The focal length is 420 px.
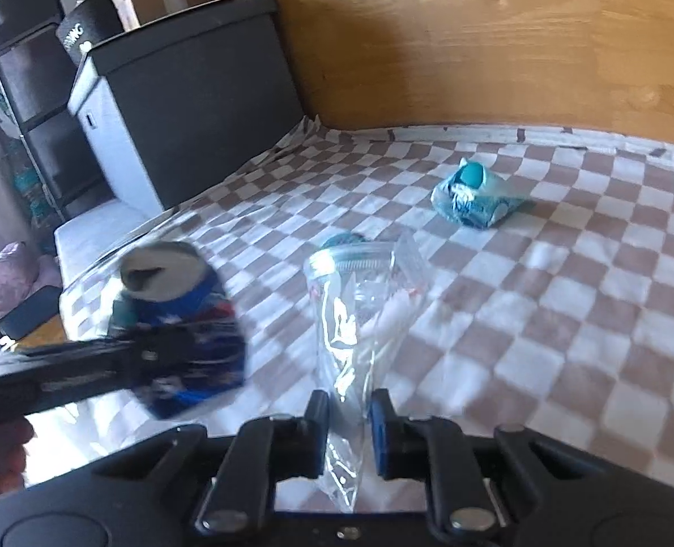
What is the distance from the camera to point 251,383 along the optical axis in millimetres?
319

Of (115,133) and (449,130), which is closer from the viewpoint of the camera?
(449,130)

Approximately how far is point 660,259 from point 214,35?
0.762 m

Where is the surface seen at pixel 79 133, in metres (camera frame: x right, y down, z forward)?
(-0.857, -0.475, 1.157)

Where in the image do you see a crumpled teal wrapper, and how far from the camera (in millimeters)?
(474, 194), 362 millimeters

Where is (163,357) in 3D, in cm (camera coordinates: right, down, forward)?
(-9.2, 4.4, 20.6)

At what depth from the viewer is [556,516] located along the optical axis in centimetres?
5.0

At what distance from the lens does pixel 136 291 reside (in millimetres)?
199

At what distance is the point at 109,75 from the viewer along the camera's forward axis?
0.574 m

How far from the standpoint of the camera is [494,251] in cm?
36.6

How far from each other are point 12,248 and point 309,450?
1.773 m

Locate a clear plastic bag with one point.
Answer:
[361,310]

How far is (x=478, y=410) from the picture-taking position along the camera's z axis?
9.37 inches

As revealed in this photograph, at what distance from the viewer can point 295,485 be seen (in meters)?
0.228

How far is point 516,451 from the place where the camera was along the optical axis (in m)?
0.075

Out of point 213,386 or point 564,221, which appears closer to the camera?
point 213,386

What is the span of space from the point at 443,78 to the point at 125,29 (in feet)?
2.598

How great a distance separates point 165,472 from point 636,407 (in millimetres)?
250
